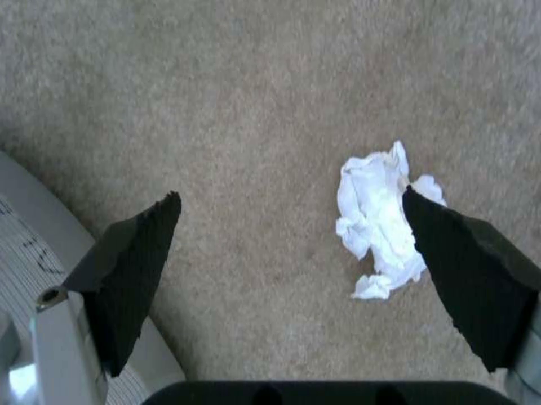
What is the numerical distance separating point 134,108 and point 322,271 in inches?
7.94

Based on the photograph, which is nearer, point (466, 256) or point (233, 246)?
point (466, 256)

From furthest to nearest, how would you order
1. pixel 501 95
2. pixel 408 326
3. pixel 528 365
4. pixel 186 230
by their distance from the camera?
pixel 186 230, pixel 408 326, pixel 501 95, pixel 528 365

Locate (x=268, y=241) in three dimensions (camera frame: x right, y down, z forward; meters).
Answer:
(-0.002, 0.025, 0.243)

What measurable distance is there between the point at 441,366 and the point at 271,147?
199mm

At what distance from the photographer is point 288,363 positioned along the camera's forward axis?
0.256 metres

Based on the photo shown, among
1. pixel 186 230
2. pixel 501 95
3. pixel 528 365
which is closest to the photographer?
pixel 528 365

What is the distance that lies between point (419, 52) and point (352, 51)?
1.88 inches

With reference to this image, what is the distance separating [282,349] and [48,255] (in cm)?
20.0

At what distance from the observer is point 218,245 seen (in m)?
0.253

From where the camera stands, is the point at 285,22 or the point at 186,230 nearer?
the point at 285,22

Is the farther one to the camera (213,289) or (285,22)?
(213,289)

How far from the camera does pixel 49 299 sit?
6.8cm

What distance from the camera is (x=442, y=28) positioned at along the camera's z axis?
7.65 inches

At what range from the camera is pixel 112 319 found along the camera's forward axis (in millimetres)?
74

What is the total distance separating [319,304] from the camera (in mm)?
242

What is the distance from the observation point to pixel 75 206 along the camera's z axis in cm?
27.7

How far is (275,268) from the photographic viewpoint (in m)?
0.245

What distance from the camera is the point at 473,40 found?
7.55 inches

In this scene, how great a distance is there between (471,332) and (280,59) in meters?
0.186

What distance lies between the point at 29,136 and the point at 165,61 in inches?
6.44

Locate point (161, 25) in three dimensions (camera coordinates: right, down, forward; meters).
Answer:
(-0.094, -0.116, 0.234)

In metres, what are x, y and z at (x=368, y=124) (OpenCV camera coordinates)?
(0.076, -0.047, 0.213)
